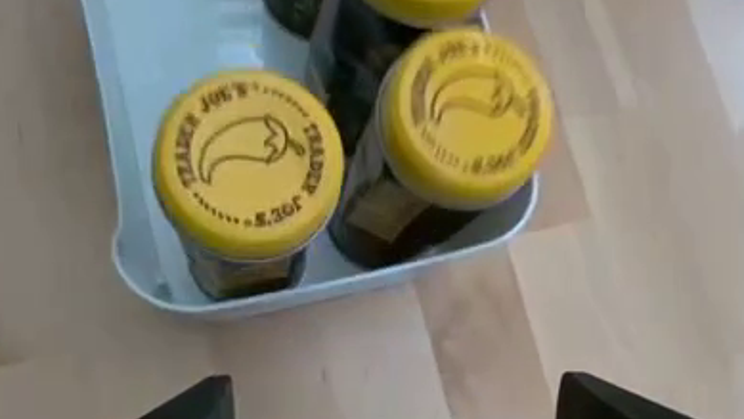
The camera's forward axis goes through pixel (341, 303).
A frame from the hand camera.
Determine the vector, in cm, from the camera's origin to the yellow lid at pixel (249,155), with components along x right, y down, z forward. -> (-2.4, -3.7, 16.0)
